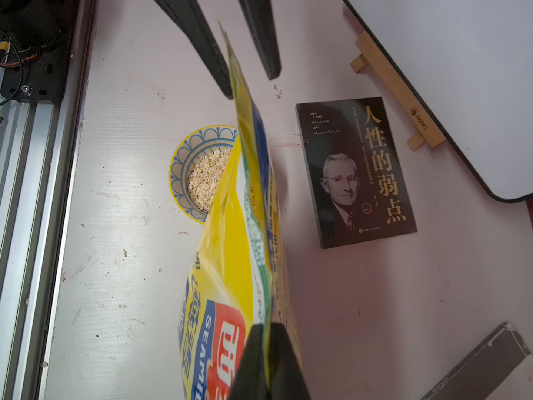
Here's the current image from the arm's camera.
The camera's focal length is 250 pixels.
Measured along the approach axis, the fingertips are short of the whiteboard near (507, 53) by twenty-seven centimetres.
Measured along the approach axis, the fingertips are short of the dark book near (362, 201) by twenty-six centimetres.
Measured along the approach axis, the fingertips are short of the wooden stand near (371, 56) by thirty-six centimetres.
